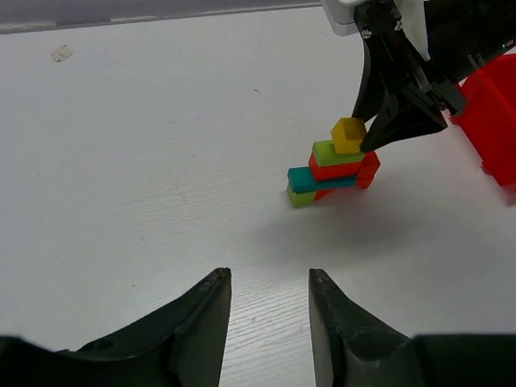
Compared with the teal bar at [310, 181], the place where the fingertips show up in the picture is lower.
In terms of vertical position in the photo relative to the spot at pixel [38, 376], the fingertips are further up.
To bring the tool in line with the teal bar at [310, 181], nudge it right.
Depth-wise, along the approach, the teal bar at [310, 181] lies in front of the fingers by 226 millimetres.
